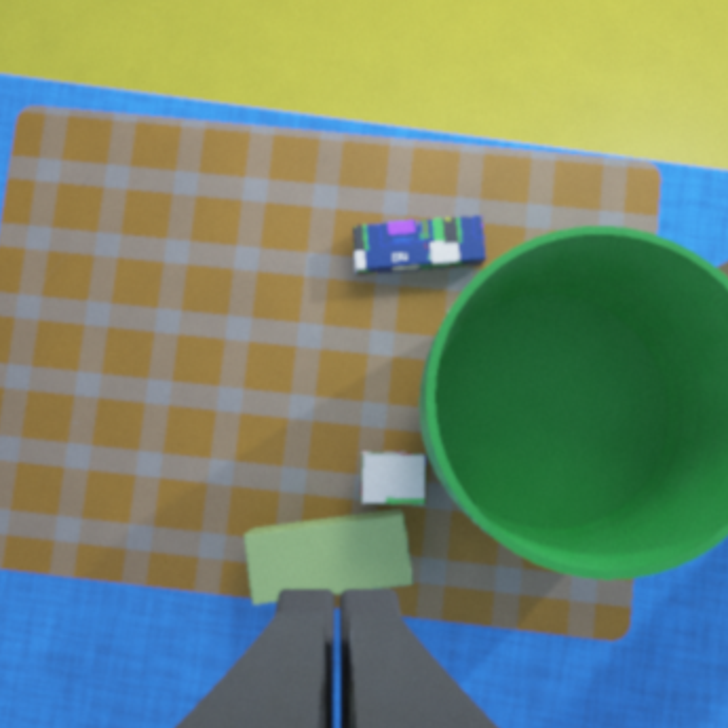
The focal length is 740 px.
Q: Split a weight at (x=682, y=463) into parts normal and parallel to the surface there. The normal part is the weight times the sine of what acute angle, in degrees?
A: 7 degrees
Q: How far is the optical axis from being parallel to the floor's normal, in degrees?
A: 6 degrees
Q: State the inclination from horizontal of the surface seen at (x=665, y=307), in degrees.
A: 86 degrees
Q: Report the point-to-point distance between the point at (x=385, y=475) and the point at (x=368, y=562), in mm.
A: 59mm
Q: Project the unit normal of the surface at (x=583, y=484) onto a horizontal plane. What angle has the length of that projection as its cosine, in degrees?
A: 90 degrees
